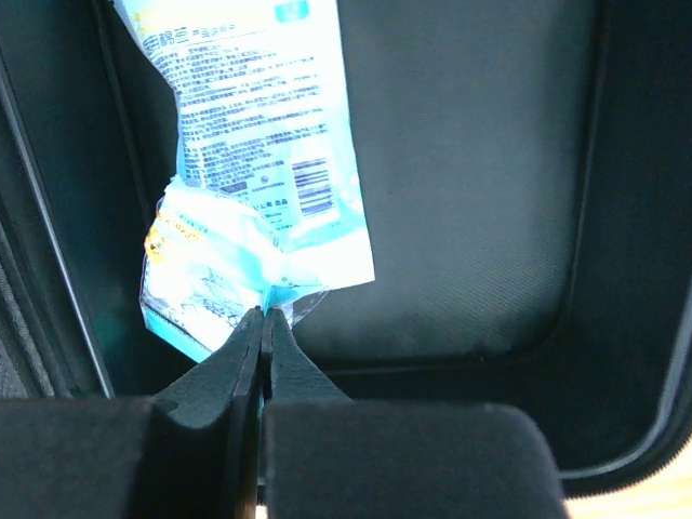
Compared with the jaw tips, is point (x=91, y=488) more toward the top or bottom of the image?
Bottom
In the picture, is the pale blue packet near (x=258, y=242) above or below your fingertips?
Above
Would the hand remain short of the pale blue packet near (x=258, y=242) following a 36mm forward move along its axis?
No
